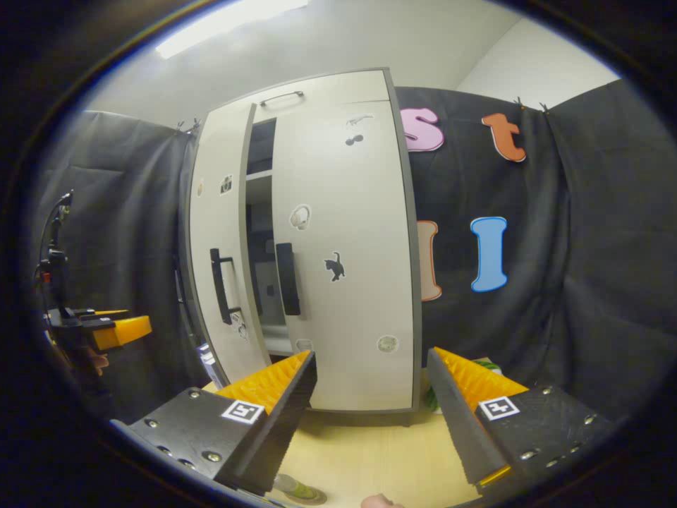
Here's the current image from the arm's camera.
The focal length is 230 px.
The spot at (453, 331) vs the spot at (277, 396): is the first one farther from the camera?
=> yes
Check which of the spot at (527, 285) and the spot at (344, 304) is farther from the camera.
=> Comparing the spot at (527, 285) with the spot at (344, 304), the object at greater depth is the spot at (527, 285).
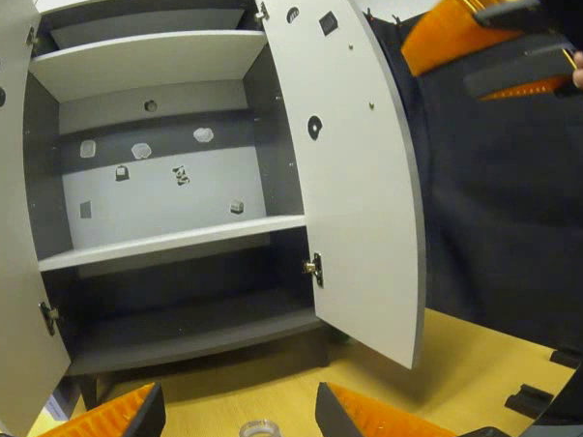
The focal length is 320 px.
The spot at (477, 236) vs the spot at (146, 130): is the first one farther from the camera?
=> yes
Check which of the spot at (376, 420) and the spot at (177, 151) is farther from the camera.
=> Comparing the spot at (376, 420) with the spot at (177, 151), the object at greater depth is the spot at (177, 151).
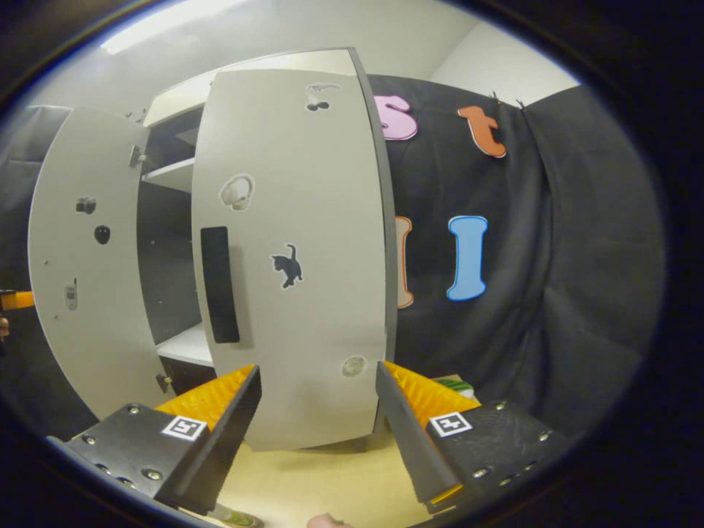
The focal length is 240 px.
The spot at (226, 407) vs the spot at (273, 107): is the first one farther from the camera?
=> no
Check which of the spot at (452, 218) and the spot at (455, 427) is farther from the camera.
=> Comparing the spot at (452, 218) with the spot at (455, 427), the object at greater depth is the spot at (452, 218).
